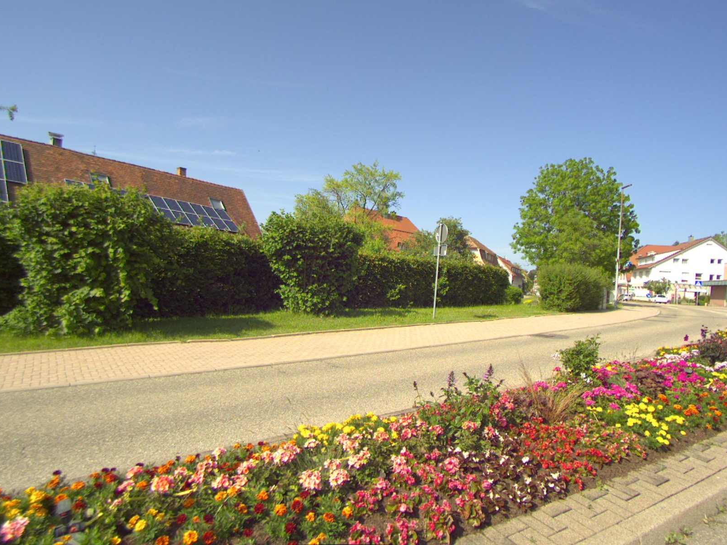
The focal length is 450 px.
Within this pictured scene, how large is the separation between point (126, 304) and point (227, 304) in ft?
13.2

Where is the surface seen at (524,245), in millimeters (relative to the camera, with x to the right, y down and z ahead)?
(12499, -1970, 35406)

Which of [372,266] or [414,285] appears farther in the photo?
[414,285]

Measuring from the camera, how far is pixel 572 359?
464 centimetres

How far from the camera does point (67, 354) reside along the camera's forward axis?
7411 mm

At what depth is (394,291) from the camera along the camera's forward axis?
18719 millimetres

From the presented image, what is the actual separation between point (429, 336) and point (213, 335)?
5.19m

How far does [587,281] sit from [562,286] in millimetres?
1997

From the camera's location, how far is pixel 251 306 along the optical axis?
1424 centimetres

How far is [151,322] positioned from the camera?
10.3 m

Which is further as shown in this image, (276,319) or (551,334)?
(551,334)

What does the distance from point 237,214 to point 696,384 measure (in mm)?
34627

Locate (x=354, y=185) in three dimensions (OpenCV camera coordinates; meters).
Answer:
(-1.05, -9.06, 48.55)

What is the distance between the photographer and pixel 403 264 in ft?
62.4

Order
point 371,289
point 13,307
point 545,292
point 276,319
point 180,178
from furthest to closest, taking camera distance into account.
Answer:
point 180,178
point 545,292
point 371,289
point 276,319
point 13,307

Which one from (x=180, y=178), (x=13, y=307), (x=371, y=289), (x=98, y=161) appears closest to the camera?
(x=13, y=307)

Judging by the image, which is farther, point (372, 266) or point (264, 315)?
point (372, 266)

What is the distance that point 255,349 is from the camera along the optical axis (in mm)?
8692

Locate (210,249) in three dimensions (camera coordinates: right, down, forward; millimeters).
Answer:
(-4312, -627, 12417)

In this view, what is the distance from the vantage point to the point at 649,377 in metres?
5.06

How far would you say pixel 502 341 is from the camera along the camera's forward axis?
10942mm

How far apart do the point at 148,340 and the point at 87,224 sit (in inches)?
94.0

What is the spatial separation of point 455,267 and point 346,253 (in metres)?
10.2
